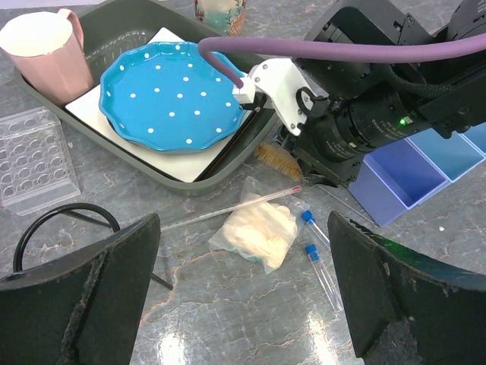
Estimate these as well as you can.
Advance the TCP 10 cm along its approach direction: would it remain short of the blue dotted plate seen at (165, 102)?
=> Yes
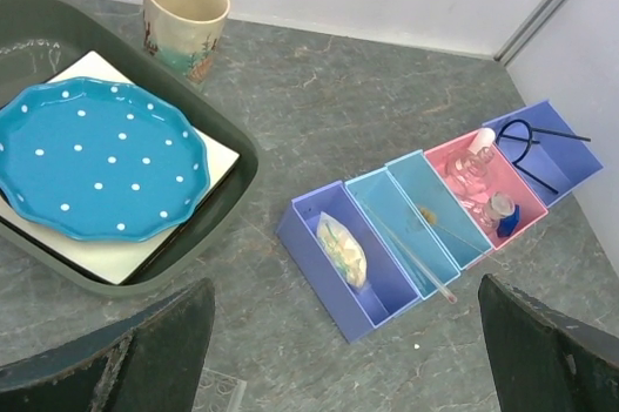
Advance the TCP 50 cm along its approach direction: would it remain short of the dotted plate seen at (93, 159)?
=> No
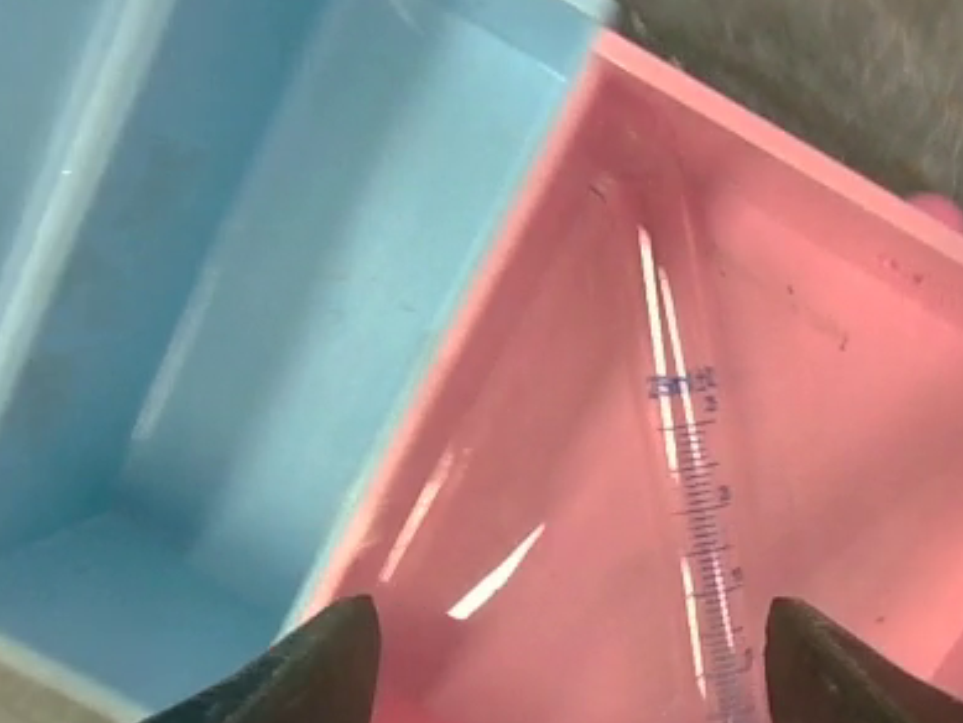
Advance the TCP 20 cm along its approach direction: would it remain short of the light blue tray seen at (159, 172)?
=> No
